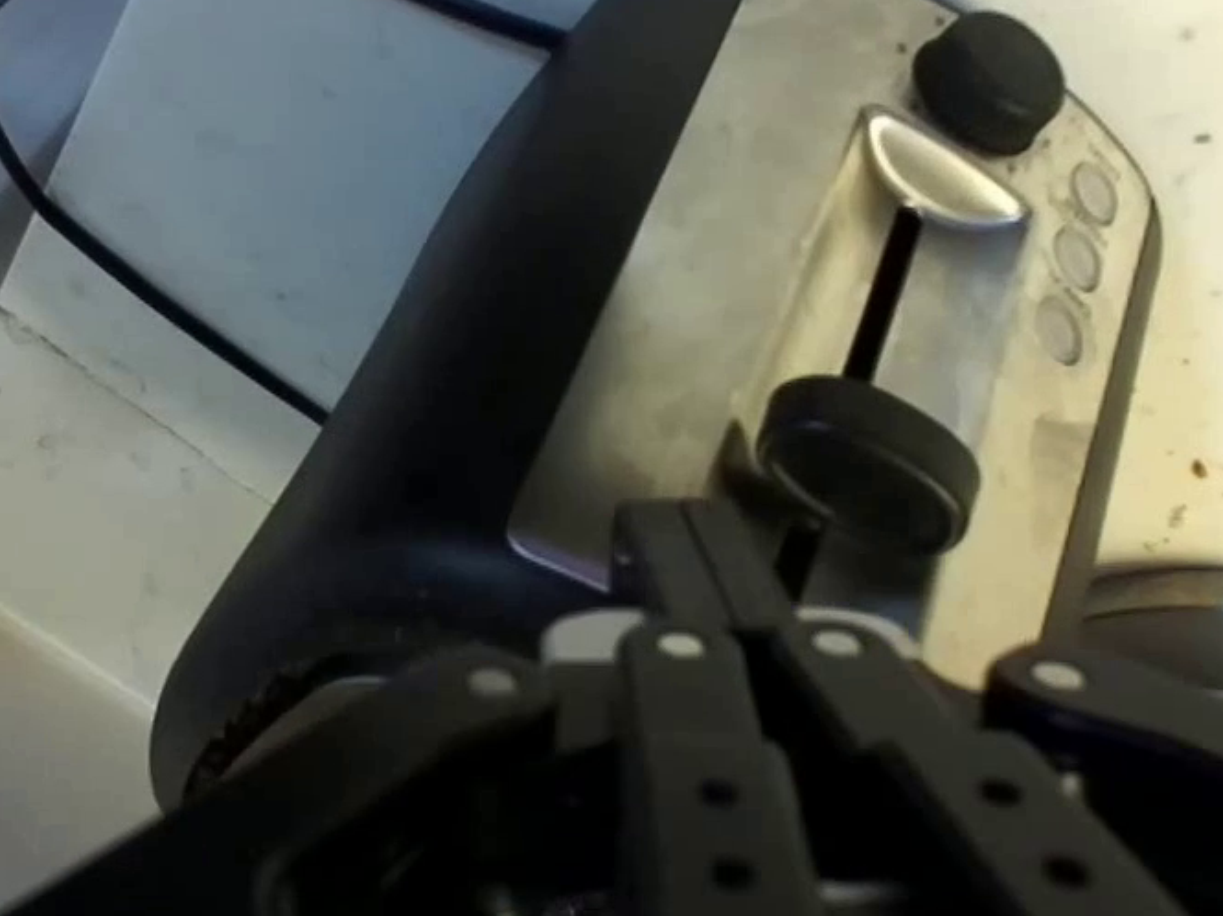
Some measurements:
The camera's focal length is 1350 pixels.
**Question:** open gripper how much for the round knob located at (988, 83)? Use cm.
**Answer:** The width of the round knob located at (988, 83) is 2.7 cm.

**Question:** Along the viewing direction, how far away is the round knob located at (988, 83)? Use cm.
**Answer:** The camera is separated from the round knob located at (988, 83) by 25.4 cm.

